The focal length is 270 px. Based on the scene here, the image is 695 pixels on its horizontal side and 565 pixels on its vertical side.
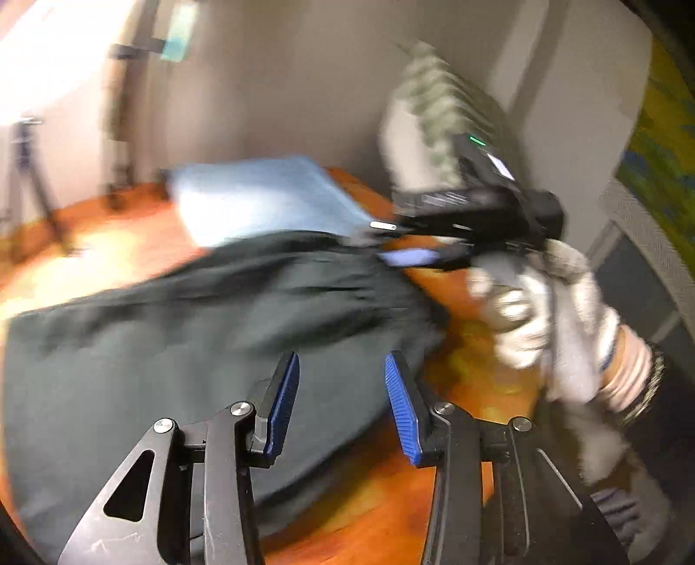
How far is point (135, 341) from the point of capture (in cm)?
17.9

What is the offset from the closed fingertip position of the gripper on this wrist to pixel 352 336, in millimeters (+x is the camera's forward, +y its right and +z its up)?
(97, 9, -4)

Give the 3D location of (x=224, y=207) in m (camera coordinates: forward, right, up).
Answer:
(0.314, -0.154, 0.108)

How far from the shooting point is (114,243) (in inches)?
10.01

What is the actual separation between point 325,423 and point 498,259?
16.6 cm

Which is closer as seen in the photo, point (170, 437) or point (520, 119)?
point (170, 437)

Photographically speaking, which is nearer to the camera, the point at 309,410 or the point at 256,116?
the point at 309,410

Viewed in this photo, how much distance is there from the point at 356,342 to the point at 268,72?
50.1cm

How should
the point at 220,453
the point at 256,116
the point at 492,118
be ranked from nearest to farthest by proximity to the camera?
the point at 220,453 < the point at 256,116 < the point at 492,118

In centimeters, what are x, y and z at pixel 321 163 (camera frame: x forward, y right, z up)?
(62.6, -5.4, 32.3)

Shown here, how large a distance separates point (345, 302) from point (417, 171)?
0.419 metres

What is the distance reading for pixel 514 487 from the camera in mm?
43

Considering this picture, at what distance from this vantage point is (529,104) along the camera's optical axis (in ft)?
2.300

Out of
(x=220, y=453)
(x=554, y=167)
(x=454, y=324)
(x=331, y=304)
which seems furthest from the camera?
(x=554, y=167)

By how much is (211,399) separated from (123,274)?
0.656 feet

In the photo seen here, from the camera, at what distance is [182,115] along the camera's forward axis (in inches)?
13.14

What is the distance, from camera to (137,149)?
0.318 m

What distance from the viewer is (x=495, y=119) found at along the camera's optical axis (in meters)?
0.640

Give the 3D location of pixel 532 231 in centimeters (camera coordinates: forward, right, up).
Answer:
(13.7, 12.1, 3.7)

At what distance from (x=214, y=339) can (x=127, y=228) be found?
0.250 metres

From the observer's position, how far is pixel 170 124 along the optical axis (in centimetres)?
33.1

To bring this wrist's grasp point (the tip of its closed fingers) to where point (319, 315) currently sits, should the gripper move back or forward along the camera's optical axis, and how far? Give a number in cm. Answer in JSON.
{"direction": "forward", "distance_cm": 9.1}

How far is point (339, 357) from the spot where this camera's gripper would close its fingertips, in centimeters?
8.5

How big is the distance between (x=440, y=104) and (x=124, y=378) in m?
0.665

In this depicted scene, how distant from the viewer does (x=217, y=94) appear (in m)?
0.345

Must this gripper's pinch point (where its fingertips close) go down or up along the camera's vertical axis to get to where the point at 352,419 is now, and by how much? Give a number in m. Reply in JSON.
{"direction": "down", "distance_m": 0.060}

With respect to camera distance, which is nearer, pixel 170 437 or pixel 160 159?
pixel 170 437
